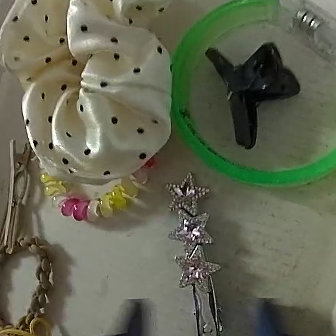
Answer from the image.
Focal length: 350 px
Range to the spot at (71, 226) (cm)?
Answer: 16 centimetres
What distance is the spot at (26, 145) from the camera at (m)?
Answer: 0.17 metres
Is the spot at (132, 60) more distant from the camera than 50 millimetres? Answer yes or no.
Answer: yes
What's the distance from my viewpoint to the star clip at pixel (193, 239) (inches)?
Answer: 5 inches
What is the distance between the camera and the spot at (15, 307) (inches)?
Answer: 7 inches
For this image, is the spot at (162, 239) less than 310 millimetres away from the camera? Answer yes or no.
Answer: yes
